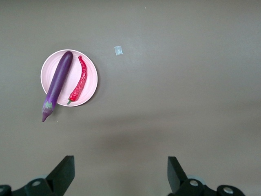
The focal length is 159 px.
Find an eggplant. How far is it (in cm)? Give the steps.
Location: (57, 85)
Edges: (43, 121), (69, 51)
Span in the image = √((69 − 43)² + (121 − 51)²) = 75 px
Real span ≈ 25.7 cm
Distance = focal length × real span / span in the image = 159 × 25.7 / 75 = 54.5 cm
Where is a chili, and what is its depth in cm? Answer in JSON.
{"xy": [79, 81], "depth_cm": 55.9}
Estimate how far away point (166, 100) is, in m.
0.59
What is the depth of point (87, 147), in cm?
60.6
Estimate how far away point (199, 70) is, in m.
0.58
